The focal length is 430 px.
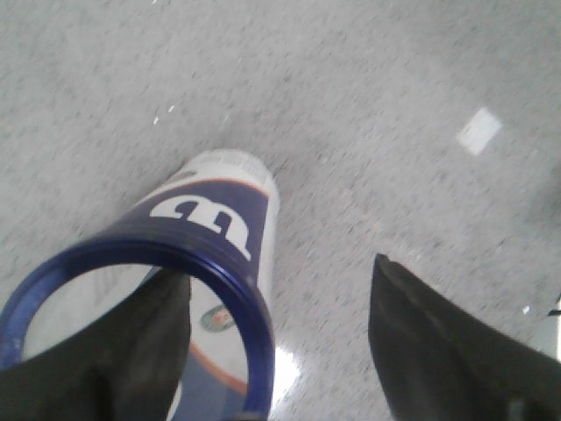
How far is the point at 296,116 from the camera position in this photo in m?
0.37

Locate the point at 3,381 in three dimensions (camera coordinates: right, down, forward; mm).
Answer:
(-41, 28, 64)

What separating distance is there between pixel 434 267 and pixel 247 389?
26.7cm

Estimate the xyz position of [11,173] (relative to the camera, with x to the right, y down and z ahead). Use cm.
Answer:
(-19.4, -1.3, 31.3)

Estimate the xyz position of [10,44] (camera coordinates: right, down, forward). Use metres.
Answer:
(-0.212, -0.115, 0.340)

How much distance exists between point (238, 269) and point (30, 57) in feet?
1.03

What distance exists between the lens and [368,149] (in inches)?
14.68

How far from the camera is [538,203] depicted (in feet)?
1.28

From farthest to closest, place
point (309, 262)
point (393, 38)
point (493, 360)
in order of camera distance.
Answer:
point (393, 38) > point (309, 262) > point (493, 360)

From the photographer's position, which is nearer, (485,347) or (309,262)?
(485,347)

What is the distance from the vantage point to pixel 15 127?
1.057ft

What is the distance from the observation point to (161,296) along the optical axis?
0.10 m

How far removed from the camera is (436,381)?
8.0 cm

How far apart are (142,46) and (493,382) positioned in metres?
0.36

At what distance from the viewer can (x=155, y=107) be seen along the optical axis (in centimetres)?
34.7

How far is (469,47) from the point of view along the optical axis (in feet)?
1.40

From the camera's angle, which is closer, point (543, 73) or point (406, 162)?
point (406, 162)

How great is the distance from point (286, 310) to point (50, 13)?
30.3 cm

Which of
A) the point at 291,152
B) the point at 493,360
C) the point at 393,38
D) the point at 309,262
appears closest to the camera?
the point at 493,360

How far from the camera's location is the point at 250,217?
0.17 m

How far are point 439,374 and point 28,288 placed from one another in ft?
0.33

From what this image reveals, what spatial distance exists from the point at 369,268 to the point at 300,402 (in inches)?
4.35
